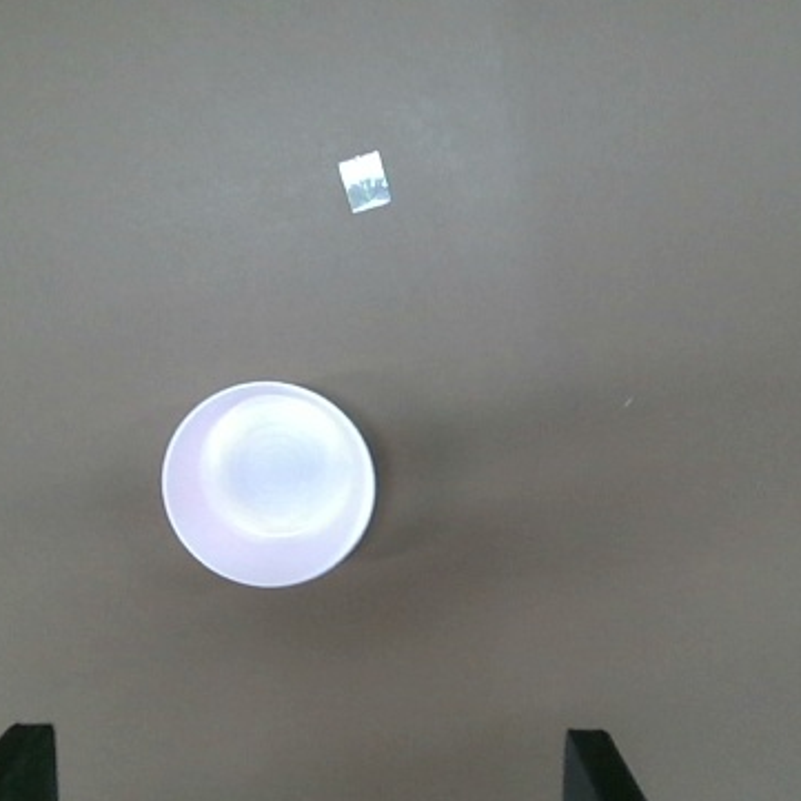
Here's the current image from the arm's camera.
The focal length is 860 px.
**Question:** Do I correct left or right to get aligned with the white bowl at <269, 478>? Answer in a sentence.
**Answer:** Aligning the TCP with the white bowl at <269, 478> requires a shift to the left.

**Question:** Would moving the gripper 50 cm in its pointing direction leave it still before the small pale scrap at <364, 176>? (yes/no)
**Answer:** No.

**Question:** Quick one: lateral offset from the jaws to the small pale scrap at <364, 176>? Answer in centimeters. Answer in a sentence.
**Answer:** Lining my fingers up with the small pale scrap at <364, 176> takes a sideways move of 0.8 cm to the right.

**Question:** What's the approach-axis offset to the white bowl at <269, 478> from the fingertips? Answer in centimeters. Answer in a sentence.
**Answer:** Along the tool axis, the white bowl at <269, 478> sits beyond the tool tip by 35.3 cm.

